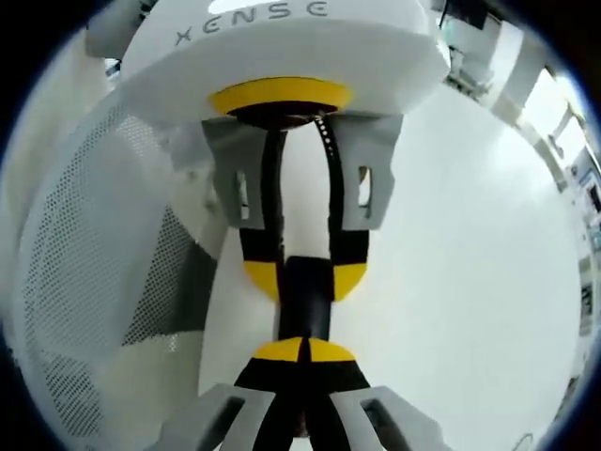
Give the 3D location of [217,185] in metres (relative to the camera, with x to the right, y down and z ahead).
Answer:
(-0.045, -0.029, 0.098)

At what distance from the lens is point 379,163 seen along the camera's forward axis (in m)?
0.087

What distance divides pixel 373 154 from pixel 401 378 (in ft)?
0.628

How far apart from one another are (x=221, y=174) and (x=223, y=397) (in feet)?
0.327

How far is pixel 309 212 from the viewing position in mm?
197

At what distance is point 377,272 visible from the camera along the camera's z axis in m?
0.175

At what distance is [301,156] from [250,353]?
21.7 centimetres

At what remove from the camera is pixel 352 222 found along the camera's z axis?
10.6cm

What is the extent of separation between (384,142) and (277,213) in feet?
0.234

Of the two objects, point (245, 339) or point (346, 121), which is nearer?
point (346, 121)

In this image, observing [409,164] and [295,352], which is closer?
[295,352]

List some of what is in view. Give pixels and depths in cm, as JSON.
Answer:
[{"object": "remote", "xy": [306, 293], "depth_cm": 14.9}]

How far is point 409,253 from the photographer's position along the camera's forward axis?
0.592 feet

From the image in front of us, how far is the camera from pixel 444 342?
146mm

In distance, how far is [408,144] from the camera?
236 mm

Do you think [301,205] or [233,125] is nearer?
[233,125]

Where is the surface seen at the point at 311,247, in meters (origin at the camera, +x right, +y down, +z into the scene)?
(0.010, 0.008, 0.184)

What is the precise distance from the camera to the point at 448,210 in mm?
198
